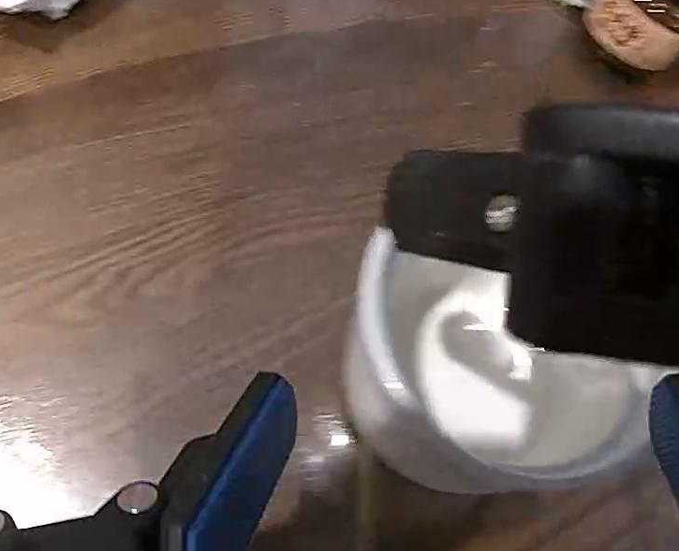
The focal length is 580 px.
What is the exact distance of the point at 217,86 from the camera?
22.6cm

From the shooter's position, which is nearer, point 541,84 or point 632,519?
point 632,519

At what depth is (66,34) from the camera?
22.4cm

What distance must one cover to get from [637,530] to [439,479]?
0.09 metres

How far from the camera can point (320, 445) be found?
171 mm

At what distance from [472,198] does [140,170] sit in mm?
149

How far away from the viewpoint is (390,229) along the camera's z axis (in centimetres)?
10.8

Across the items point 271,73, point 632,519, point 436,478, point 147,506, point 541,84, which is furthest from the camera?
point 541,84

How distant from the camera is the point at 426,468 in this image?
14.5cm

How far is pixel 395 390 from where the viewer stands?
116mm

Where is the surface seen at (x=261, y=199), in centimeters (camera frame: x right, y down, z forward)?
(-2.9, -2.7, 20.6)

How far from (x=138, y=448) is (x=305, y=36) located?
0.620 feet

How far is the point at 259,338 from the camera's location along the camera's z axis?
183mm

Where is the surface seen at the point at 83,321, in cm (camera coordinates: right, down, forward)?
(-8.4, 1.6, 17.3)

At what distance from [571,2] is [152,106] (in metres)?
0.25

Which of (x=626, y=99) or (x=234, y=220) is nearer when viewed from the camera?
(x=234, y=220)

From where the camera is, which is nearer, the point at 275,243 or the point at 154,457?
the point at 154,457

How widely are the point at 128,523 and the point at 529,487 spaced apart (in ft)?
0.28

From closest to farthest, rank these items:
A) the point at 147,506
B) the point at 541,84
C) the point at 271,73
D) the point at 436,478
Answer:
the point at 147,506 < the point at 436,478 < the point at 271,73 < the point at 541,84

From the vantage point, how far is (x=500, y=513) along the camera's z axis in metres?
0.17

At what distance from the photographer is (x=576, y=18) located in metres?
0.31

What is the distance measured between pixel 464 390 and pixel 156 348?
99 mm

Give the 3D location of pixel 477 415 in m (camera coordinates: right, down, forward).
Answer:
(0.042, 0.045, 0.175)
